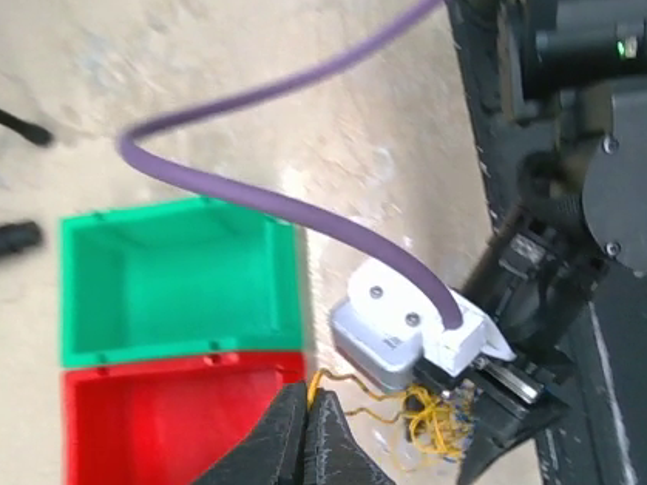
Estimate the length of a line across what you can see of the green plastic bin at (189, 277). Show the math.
Real span: about 18.3 cm
Edges: (63, 288), (298, 270)
Span in pixels = sqrt((298 - 63)^2 + (288 - 270)^2) = 236 px
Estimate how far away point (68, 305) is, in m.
0.460
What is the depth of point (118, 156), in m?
0.563
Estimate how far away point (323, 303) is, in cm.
51.3
